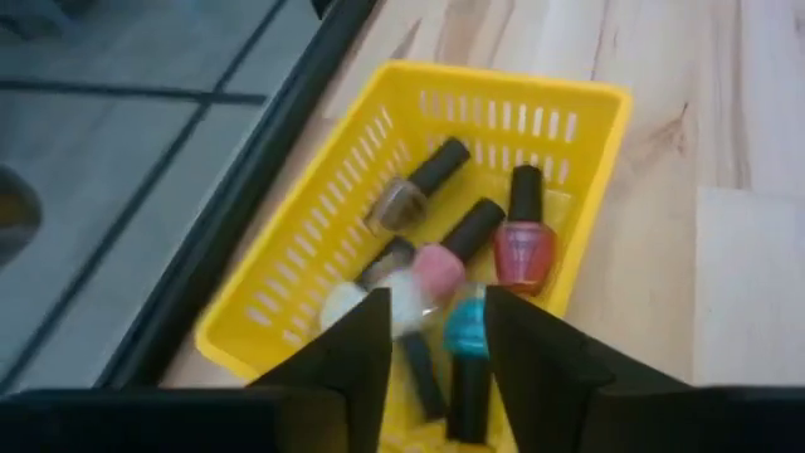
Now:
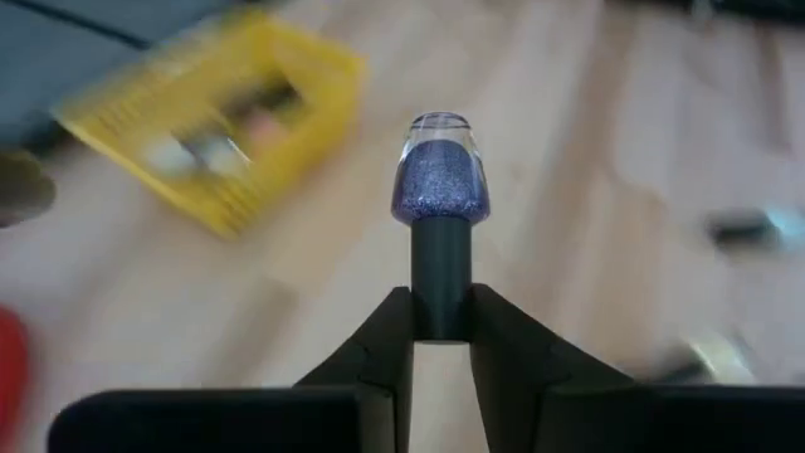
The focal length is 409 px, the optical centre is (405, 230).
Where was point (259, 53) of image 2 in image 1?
[415, 109]
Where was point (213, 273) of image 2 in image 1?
out of view
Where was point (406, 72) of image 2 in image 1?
[608, 63]
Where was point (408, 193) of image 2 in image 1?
moved
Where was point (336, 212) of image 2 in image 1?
[635, 346]
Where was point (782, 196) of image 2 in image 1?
out of view
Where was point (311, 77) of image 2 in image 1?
[513, 127]
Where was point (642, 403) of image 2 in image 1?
on the gripper
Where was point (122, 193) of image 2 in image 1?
hidden
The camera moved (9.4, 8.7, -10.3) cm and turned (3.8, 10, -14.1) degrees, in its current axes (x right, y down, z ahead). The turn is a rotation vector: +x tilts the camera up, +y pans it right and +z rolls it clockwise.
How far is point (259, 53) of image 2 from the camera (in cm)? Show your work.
Same point in image 1: (415, 109)
Lens distortion: small
Corrected for the turn = (415, 109) rotated by (-3.8, -10, 14.1) degrees = (370, 135)
Parallax in x = 370 - 259 = 111 px
Pixels from centre = 370 - 405 = -35 px
Depth = (focal length * move right - pixels from centre * move ahead) / parallax = (409 * 9.4 - (-35) * (-10.3)) / 111 = (3844.6 - 360.5) / 111 = 3484.1 / 111 = 31.4 cm
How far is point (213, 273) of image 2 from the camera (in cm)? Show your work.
Same point in image 1: out of view, so can't triangulate
Depth: about 24.4 cm
